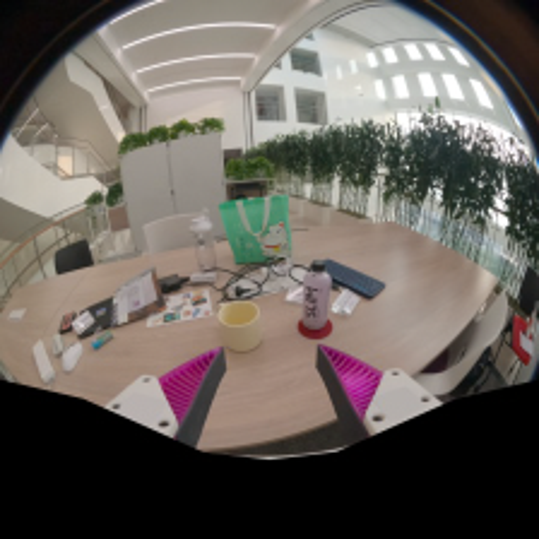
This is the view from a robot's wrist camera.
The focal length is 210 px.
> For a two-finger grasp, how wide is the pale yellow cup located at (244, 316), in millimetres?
77 millimetres
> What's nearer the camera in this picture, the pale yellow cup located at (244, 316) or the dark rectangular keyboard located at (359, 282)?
the pale yellow cup
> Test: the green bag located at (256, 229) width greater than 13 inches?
no
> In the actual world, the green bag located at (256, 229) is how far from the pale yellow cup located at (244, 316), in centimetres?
40.7 centimetres
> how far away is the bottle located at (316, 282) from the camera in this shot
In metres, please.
0.455 metres
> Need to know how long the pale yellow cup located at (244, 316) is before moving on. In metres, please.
0.115 metres
